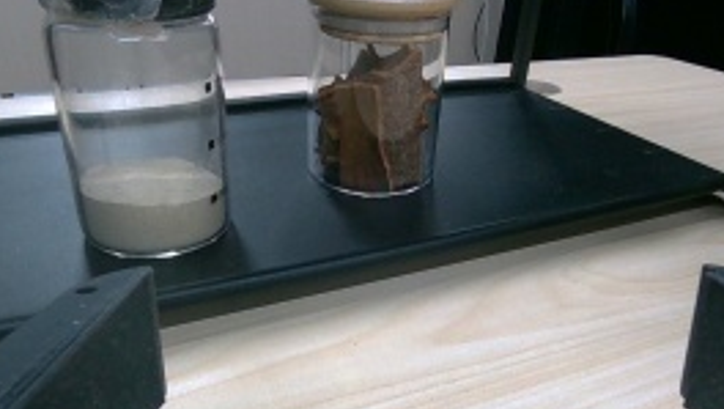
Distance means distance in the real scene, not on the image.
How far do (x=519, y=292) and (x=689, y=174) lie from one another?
15.8 centimetres

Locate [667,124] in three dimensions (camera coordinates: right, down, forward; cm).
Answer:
(23.2, -6.0, 45.1)

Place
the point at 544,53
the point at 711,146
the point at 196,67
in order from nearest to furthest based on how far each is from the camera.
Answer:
the point at 196,67 < the point at 711,146 < the point at 544,53

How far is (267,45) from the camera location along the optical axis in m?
1.662

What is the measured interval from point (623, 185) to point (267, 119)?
21.1cm

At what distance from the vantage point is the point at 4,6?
1.396 meters

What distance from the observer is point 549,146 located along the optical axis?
1.179ft

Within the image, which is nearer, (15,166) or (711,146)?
(15,166)

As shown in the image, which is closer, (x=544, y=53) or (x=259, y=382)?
(x=259, y=382)

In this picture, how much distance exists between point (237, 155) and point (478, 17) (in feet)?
5.388

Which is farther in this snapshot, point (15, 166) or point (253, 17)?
point (253, 17)

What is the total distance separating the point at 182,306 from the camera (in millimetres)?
200

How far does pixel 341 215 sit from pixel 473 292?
0.228 feet

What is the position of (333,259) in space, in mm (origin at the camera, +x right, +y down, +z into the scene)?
(-11, 21, 225)

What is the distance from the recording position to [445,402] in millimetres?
179

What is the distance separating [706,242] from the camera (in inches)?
11.06

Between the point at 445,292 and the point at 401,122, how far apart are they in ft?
0.271

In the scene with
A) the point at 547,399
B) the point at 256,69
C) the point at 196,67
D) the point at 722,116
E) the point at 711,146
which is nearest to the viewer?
the point at 547,399

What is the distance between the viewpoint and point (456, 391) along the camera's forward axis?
0.184 m

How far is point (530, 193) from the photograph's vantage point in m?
0.298

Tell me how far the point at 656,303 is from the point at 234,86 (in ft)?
1.151

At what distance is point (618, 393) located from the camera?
0.607ft

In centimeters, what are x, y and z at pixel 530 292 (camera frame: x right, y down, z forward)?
(6.8, 3.5, 23.6)
